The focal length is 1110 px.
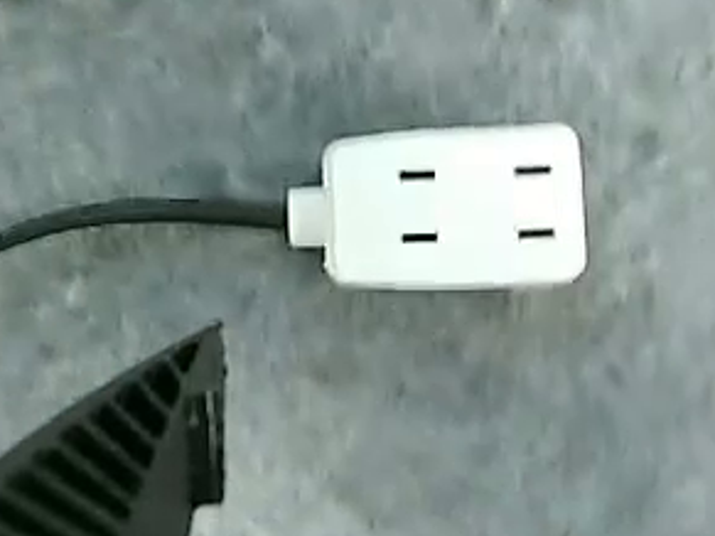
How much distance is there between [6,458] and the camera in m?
0.098

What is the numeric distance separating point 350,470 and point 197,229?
60mm

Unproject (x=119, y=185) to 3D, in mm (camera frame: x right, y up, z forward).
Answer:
(-50, 17, 232)

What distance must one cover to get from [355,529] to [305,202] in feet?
0.231

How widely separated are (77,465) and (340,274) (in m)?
0.120

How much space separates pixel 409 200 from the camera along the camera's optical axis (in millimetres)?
212

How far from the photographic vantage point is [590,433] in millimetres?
232

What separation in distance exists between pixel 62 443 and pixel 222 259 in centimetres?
13.3

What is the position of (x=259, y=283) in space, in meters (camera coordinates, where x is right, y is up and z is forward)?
(-0.021, -0.003, 0.232)

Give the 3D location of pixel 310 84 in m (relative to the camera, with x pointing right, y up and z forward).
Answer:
(-0.010, 0.038, 0.228)

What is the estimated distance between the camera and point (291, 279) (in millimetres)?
232

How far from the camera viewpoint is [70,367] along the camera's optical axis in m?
0.234

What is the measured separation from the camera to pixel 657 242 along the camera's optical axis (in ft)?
0.750

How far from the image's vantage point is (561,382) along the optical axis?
9.13 inches

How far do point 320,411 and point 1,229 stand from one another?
79 mm

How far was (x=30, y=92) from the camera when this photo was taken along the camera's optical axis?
0.234 m

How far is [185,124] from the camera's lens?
230mm

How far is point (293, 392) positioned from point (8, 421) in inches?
2.44
